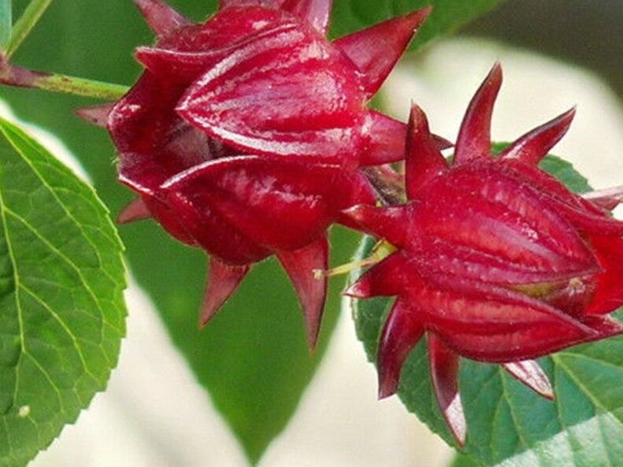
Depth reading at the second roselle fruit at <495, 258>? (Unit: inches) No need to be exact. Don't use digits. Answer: Eleven inches.
